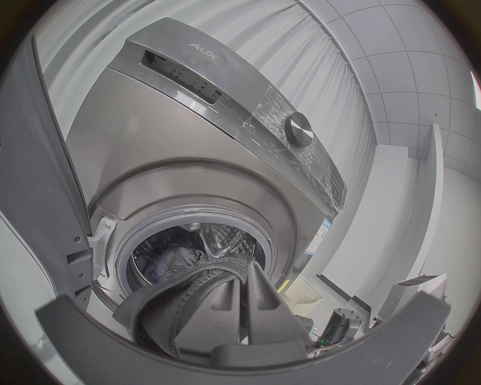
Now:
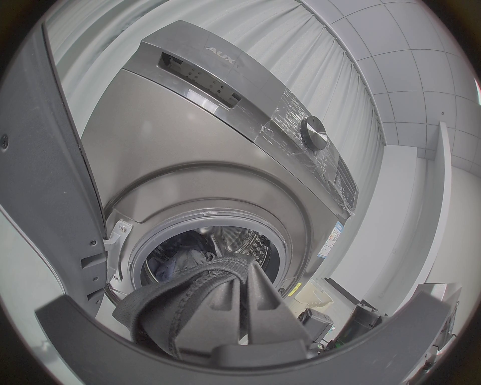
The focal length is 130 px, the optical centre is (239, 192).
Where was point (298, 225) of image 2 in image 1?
[284, 223]
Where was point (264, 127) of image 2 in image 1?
[246, 123]
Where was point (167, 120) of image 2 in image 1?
[148, 117]
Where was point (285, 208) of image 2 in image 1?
[269, 205]
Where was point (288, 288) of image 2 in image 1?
[276, 285]
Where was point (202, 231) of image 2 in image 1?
[191, 228]
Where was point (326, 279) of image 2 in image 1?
[318, 275]
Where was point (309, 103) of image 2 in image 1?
[301, 101]
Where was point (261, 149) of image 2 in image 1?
[243, 146]
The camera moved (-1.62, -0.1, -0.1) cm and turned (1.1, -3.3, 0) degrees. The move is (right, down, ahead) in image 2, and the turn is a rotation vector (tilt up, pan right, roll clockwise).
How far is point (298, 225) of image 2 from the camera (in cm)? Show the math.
In image 1: (284, 223)
Lens distortion: small
With the camera's turn undone = (284, 223) rotated by (-1.1, 3.3, 0) degrees = (293, 226)
Shift in x = 293 - 298 = -5 px, too small to triangulate
Depth ≈ 24.9 cm
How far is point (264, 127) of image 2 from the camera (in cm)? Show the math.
In image 1: (246, 123)
Lens distortion: too large to triangulate
Depth ≈ 16.7 cm
